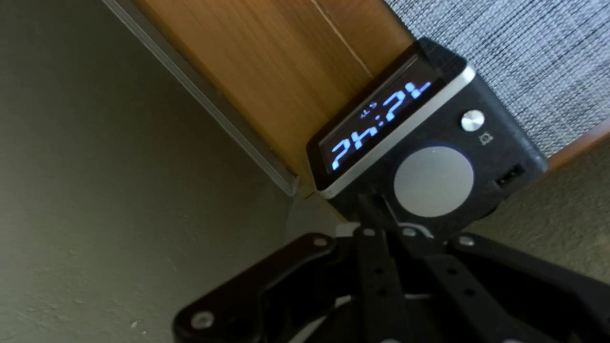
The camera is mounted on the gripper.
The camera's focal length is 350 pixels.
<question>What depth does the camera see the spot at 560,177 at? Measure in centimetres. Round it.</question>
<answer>34 centimetres.</answer>
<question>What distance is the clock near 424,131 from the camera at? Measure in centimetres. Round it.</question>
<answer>17 centimetres.</answer>
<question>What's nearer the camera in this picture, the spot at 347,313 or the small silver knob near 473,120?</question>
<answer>The spot at 347,313.</answer>
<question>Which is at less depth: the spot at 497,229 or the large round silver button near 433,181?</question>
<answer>The large round silver button near 433,181.</answer>
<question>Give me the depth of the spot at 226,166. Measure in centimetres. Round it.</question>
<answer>69 centimetres.</answer>
